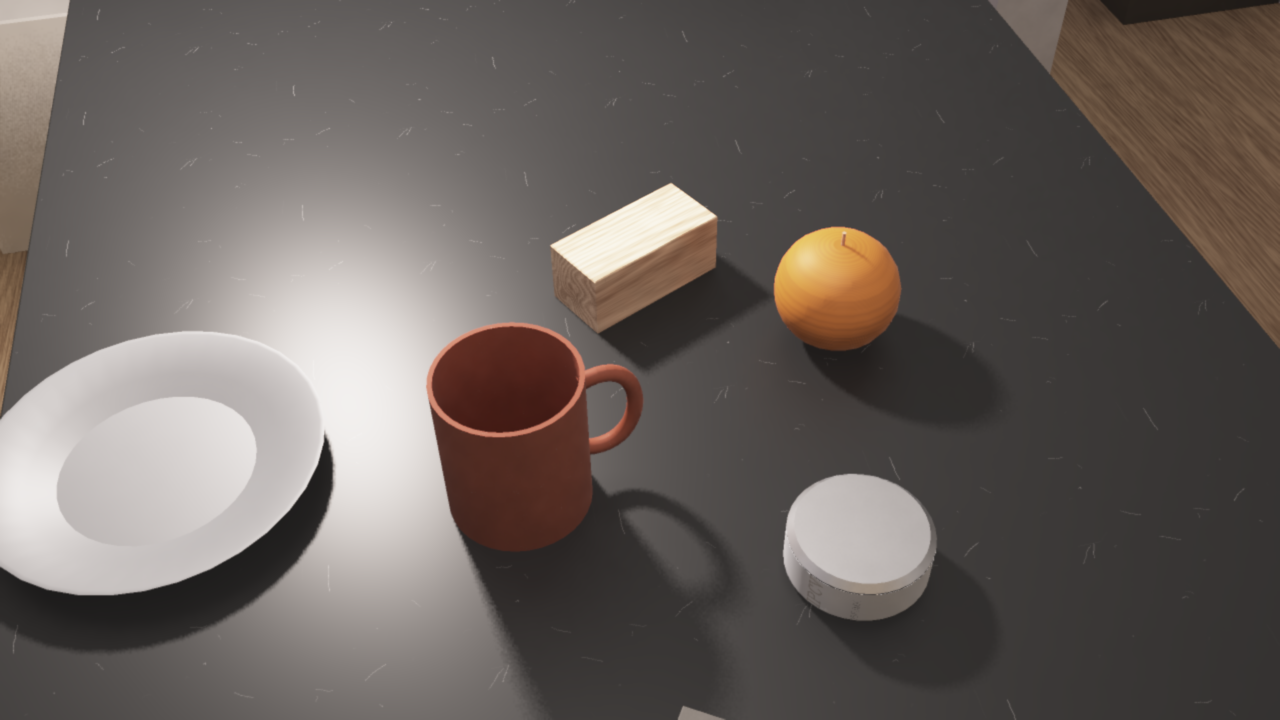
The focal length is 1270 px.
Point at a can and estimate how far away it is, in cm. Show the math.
Position in the image: (859, 547)
Edges: (785, 535), (932, 560)
Size in pixels = √((932 − 785)² + (560 − 535)²) = 149 px
Real size ≈ 8.2 cm
Depth = focal length × real size ÷ size in pixels = 1270 × 8.2 ÷ 149 = 69.9 cm
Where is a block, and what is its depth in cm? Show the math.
Position in the image: (634, 257)
Edges: (558, 298), (711, 213)
Size in pixels = √((711 − 558)² + (298 − 213)²) = 175 px
Real size ≈ 12.4 cm
Depth = focal length × real size ÷ size in pixels = 1270 × 12.4 ÷ 175 = 90.0 cm
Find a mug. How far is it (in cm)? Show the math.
Position in the image: (527, 466)
Edges: (463, 531), (563, 337)
Size in pixels = √((563 − 463)² + (531 − 337)²) = 218 px
Real size ≈ 13.1 cm
Depth = focal length × real size ÷ size in pixels = 1270 × 13.1 ÷ 218 = 76.3 cm
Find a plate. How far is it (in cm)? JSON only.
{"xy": [153, 461], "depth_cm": 80.6}
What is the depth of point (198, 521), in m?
0.772
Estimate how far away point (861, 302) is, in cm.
82.0
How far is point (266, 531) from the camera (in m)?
0.746
